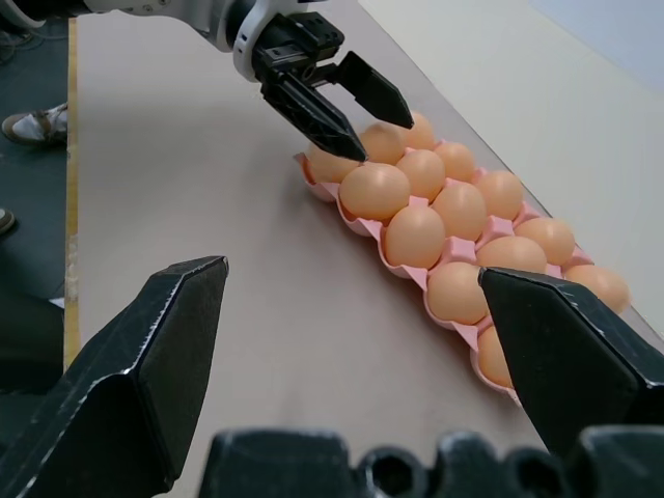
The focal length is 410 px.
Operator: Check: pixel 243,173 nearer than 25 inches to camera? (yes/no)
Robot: Yes
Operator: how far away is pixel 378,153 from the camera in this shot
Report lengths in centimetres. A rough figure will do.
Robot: 33 centimetres
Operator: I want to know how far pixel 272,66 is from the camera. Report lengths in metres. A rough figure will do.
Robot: 0.25 metres
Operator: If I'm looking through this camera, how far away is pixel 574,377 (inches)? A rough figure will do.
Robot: 3 inches
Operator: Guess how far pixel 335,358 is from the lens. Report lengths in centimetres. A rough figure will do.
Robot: 24 centimetres
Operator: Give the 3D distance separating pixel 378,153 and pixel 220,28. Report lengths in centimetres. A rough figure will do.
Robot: 14 centimetres
